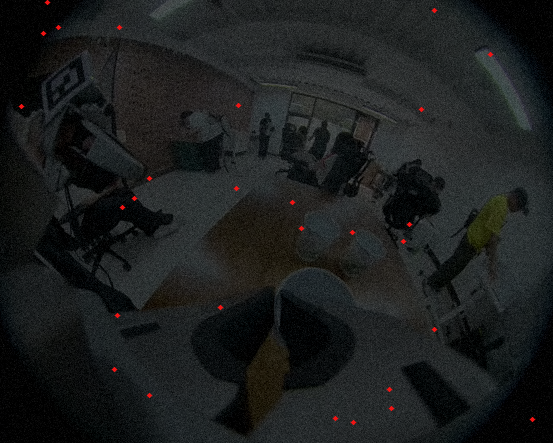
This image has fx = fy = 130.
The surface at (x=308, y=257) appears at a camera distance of 0.27 m.
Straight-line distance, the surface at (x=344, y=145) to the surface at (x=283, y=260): 1.34 m.
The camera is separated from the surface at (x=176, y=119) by 1.88 m.
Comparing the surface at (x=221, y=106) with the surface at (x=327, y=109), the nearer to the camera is the surface at (x=221, y=106).
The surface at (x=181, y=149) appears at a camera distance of 2.08 m.
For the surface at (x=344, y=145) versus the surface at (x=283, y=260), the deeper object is the surface at (x=344, y=145).
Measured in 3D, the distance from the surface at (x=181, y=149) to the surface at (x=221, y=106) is 1.95 m.
